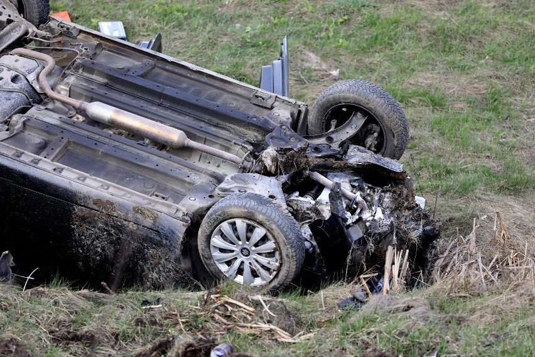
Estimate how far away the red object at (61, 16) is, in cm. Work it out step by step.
Edges: (50, 14), (71, 21)
Physical span: about 30.0 cm
Span in pixels = sqrt((71 - 50)^2 + (21 - 14)^2) = 22 px
Focal length: about 1380 px
Depth = focal length * physical span / span in pixels = 1380 * 30.0 / 22 = 1881.8 cm
